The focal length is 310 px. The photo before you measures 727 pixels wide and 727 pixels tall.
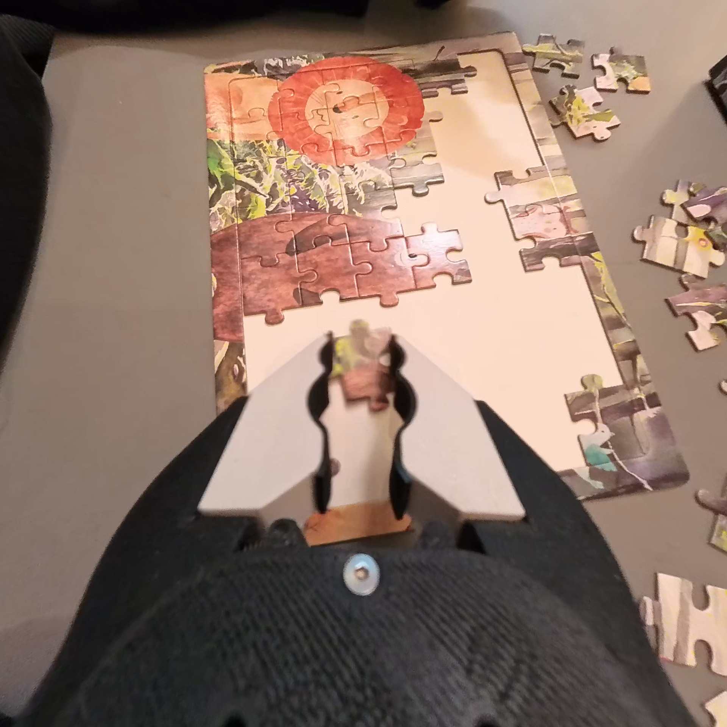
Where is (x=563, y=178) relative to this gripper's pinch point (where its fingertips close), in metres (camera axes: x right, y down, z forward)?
(0.122, -0.098, 0.033)

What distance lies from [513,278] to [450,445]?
13.0 cm

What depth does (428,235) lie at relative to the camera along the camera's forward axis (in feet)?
0.58

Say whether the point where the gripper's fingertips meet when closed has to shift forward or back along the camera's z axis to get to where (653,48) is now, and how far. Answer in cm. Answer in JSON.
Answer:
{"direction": "forward", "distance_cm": 6.0}

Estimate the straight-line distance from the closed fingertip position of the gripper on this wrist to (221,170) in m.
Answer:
0.14

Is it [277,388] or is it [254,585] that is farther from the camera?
[277,388]

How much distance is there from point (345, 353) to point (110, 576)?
0.12m

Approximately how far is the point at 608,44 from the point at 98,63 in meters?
0.36

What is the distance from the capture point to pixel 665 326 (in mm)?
161

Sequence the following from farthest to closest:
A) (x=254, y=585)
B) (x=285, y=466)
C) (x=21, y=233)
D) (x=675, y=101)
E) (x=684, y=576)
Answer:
1. (x=675, y=101)
2. (x=21, y=233)
3. (x=684, y=576)
4. (x=285, y=466)
5. (x=254, y=585)

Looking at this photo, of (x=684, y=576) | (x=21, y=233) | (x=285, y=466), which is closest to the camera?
(x=285, y=466)

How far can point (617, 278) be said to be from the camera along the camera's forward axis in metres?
0.17

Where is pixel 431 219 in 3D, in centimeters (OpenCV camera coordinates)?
(4.0, -8.5, 18.0)

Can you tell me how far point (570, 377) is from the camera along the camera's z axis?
0.508 feet

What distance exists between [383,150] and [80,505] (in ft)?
0.82

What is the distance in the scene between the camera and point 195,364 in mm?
158

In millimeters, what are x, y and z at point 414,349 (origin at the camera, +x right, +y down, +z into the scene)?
(20, -5, 119)

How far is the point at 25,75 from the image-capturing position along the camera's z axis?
0.608ft

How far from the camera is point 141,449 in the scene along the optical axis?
0.15 meters

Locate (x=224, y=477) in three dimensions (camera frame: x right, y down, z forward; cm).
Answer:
(-3.2, 2.6, 7.0)

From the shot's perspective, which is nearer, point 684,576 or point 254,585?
point 254,585

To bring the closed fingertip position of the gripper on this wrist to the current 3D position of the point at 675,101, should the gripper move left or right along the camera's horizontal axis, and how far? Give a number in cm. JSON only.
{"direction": "right", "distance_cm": 20.5}

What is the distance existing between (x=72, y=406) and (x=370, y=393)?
150mm

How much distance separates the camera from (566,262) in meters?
0.17

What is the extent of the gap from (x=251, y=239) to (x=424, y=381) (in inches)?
5.45

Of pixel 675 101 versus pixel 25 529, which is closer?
pixel 25 529

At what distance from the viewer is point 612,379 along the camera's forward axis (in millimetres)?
154
